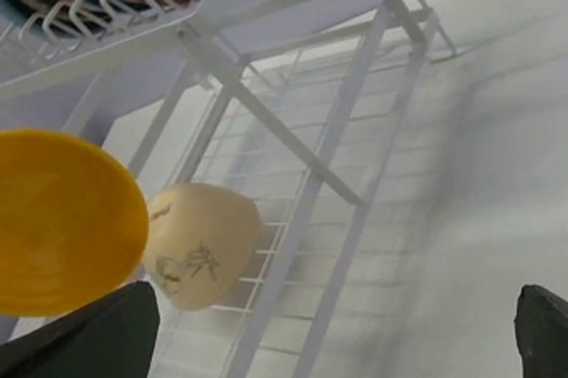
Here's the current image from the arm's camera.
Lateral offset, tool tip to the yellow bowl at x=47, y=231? 19.1 cm to the left
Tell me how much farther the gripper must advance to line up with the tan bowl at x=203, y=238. 23.8 cm
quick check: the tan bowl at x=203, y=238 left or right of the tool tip Left
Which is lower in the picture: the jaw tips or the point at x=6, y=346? The point at x=6, y=346
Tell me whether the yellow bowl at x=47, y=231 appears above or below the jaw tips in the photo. Above
